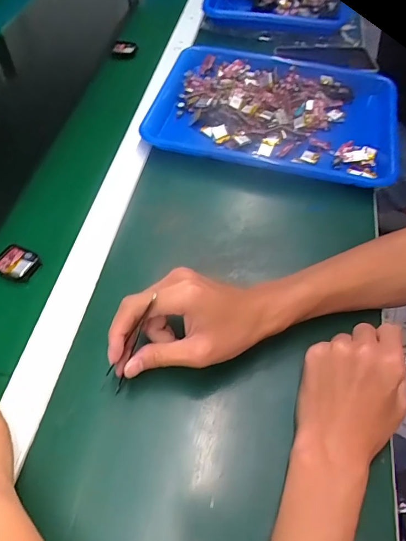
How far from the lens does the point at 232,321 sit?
0.344m

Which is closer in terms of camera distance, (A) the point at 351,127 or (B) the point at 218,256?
(B) the point at 218,256

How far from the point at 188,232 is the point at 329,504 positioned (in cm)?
29.6

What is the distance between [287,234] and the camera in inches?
18.91

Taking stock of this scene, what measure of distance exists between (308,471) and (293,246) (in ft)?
0.794

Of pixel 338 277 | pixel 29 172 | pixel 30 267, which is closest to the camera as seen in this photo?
pixel 338 277

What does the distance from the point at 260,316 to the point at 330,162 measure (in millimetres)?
273

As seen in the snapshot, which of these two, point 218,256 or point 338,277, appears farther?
point 218,256

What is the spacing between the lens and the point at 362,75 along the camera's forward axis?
649 mm

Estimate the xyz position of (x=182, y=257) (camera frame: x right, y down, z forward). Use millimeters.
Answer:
(-22, -14, 453)

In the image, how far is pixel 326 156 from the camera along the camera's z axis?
1.799ft

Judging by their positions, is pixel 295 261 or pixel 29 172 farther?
pixel 29 172

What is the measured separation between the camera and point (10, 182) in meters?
1.581

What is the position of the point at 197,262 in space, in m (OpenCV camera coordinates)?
(-0.006, -0.009, 0.455)

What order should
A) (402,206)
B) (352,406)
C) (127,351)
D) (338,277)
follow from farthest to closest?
(402,206) > (338,277) > (127,351) > (352,406)

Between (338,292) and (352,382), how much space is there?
9.3 centimetres

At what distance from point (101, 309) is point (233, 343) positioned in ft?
0.494

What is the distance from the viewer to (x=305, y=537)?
27.9 centimetres

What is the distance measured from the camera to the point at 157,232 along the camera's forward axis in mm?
459

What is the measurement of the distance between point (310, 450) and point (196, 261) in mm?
222

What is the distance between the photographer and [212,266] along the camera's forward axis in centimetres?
45.3

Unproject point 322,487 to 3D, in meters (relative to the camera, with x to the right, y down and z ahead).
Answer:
(0.086, 0.156, 0.296)

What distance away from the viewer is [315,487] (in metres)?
0.297
